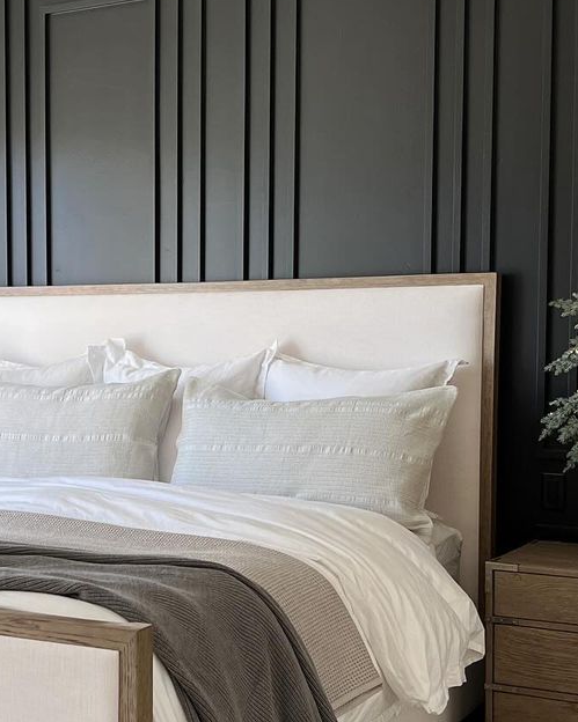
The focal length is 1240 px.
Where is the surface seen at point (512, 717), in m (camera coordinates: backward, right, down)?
(-3.14, 0.56, 0.90)

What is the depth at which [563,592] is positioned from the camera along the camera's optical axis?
310cm

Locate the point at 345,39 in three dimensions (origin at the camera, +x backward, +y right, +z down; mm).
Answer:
(-4029, 176, -1021)

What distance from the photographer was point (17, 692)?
1898mm

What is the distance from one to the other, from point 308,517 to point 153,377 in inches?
42.1

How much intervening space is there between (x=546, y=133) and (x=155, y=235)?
1.38 metres

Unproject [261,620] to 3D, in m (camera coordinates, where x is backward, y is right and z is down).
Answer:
(-2.22, -0.05, 0.47)

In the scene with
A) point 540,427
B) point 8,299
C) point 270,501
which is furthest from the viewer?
point 8,299

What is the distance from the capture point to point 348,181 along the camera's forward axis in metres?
4.02

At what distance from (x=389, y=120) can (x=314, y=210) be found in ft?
1.21

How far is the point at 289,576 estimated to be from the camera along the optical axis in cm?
247

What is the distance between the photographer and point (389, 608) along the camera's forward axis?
276 centimetres

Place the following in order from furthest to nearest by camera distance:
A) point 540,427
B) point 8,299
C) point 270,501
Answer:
point 8,299, point 540,427, point 270,501

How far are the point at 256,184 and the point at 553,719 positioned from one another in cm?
197

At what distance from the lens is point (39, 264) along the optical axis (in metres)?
4.57

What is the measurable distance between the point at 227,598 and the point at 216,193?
7.54 feet

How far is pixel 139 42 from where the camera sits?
4.37 meters

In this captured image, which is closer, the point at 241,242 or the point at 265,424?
the point at 265,424

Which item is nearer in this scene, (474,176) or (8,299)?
(474,176)

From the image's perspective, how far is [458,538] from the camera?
354 cm

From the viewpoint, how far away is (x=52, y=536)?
2.72m

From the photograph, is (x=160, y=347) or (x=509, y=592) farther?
(x=160, y=347)

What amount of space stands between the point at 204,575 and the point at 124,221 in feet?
7.81
